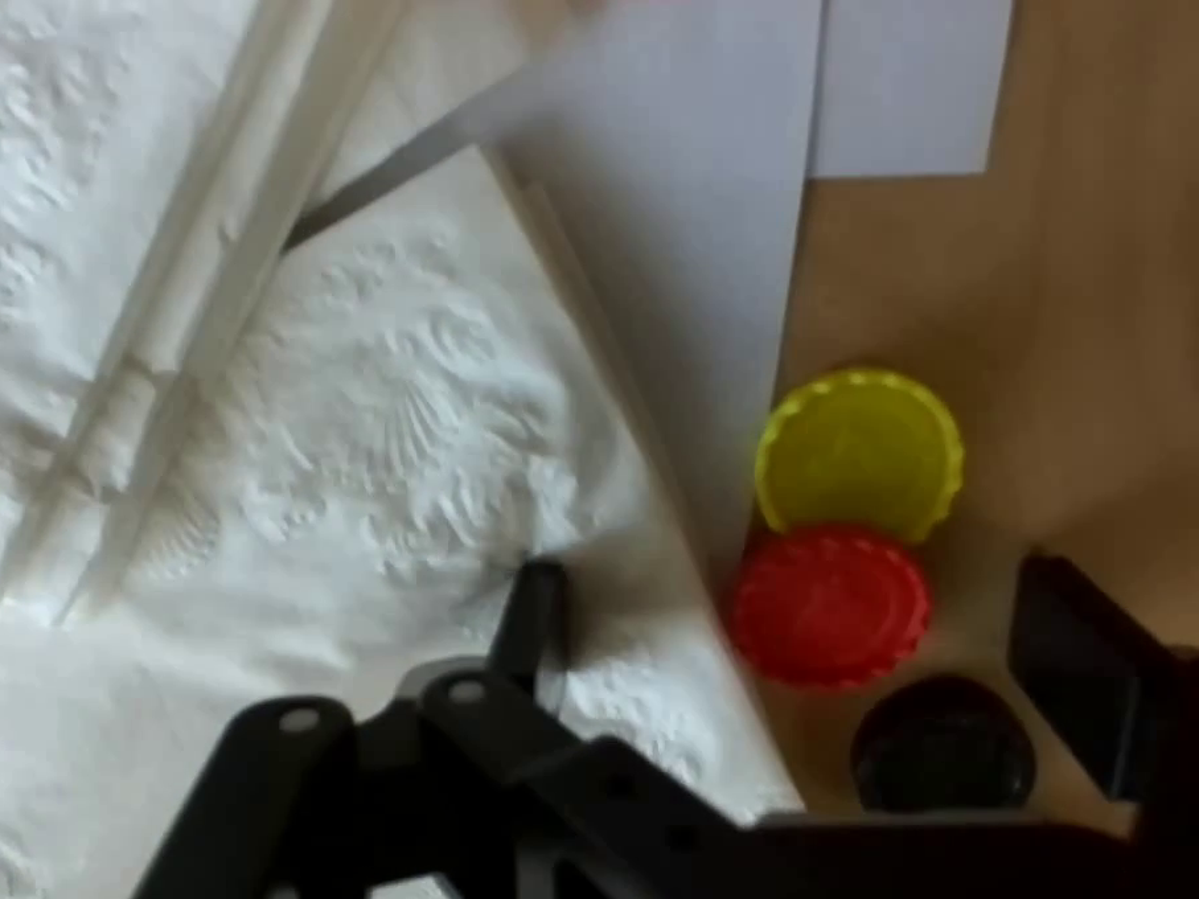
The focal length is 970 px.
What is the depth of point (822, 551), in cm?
15.2
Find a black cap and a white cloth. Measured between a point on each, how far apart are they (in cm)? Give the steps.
Black cap: at (943, 743), depth ~ 16.6 cm
White cloth: at (395, 450), depth ~ 14.0 cm
Offset in the image plane ~ 10.1 cm
Depth offset = 16.6 - 14.0 = 2.6 cm
Total distance = sqrt(offset in the image plane**2 + depth offset**2) = sqrt(10.1**2 + 2.6**2) = 10.4 cm
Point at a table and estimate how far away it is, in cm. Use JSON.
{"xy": [1161, 160], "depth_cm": 13.5}
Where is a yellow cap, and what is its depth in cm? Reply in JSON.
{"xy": [861, 447], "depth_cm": 14.8}
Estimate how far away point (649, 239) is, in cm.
13.8
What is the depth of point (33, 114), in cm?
11.0
